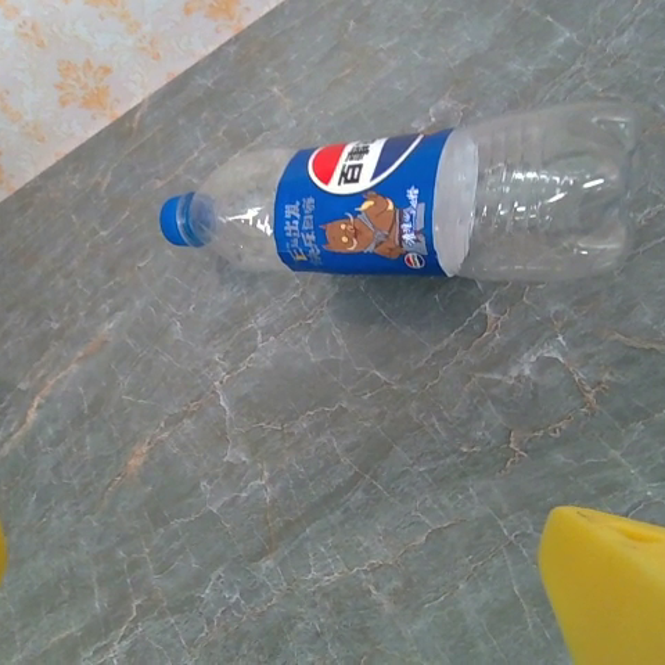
The forward offset of the label near (x=355, y=201) from the gripper's fingertips along the approach axis is 6.1 inches.
In its own frame, the gripper should go toward the label near (x=355, y=201) by 1.4 inches to the right and 0.8 inches up.
To line the gripper up with the bottle near (x=516, y=197), it should move 3.4 inches to the right and 1.2 inches up.
The bottle near (x=516, y=197) has a depth from the camera of 7.4 inches.
